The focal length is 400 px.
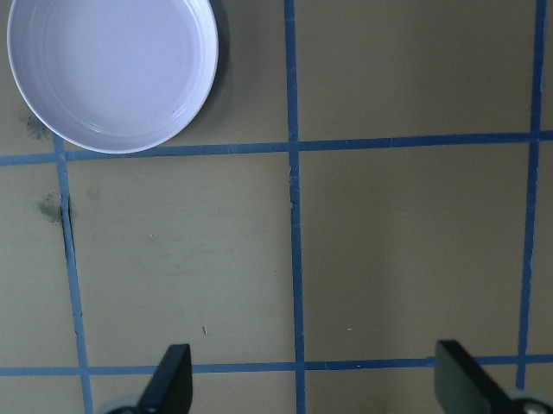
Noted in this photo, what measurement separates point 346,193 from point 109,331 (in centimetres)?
29.8

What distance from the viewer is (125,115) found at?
1.308 feet

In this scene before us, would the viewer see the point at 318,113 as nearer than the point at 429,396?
Yes

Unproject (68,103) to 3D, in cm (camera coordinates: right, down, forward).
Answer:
(-21.1, -10.1, 39.5)

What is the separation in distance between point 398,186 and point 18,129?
15.50 inches

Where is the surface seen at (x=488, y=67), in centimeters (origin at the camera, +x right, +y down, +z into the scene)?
(20.2, -13.4, 38.9)

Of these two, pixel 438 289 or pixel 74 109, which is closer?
pixel 74 109

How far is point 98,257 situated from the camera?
42.5 centimetres

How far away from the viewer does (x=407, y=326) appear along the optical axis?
42.8 cm

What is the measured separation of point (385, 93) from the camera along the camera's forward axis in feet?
1.295

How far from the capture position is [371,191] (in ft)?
1.340

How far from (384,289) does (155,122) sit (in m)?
0.291

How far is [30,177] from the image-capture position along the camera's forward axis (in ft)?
1.361

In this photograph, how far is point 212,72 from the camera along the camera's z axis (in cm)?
36.9

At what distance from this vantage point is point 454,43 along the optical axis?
387mm

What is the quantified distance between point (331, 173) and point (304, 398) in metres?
0.250

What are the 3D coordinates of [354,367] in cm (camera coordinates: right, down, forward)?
(8.0, 17.9, 43.6)

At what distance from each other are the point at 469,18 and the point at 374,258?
0.253 metres

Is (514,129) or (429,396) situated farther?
(429,396)

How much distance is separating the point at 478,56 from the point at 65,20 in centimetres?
40.4

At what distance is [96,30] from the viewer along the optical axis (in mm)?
389
